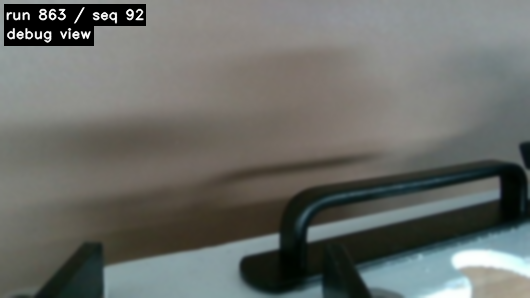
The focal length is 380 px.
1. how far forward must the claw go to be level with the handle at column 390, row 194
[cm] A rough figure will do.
Around 2 cm to go.
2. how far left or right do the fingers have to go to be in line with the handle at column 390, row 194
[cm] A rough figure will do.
That's 9 cm right.
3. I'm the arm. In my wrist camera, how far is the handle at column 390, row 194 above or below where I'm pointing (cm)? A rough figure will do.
That's 2 cm up, gripper frame.
